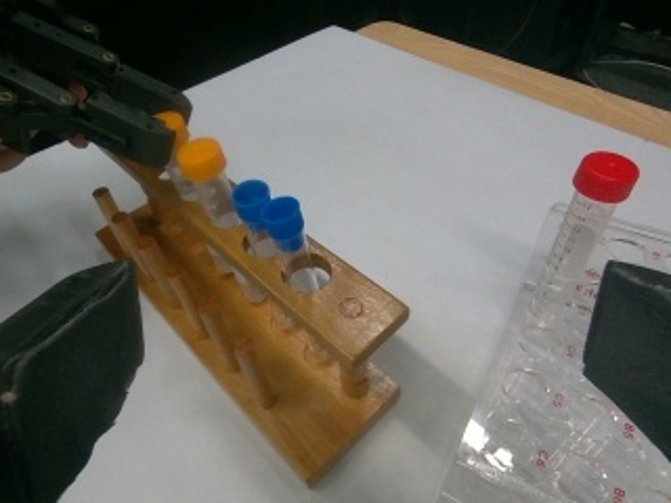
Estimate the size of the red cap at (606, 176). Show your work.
Physical span ≈ 2.2 cm
Endpoints: (594, 200), (618, 153)
Span in pixels = √((618 - 594)² + (200 - 153)²) = 53 px
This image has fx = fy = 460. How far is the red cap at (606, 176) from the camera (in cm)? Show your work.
Depth = focal length × physical span / span in pixels = 460 × 2.2 / 53 = 19.1 cm
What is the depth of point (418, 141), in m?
0.416
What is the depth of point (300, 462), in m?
0.218
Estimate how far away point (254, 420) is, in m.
0.235
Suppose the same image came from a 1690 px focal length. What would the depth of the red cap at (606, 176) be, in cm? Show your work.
Depth = focal length × physical span / span in pixels = 1690 × 2.2 / 53 = 70.2 cm
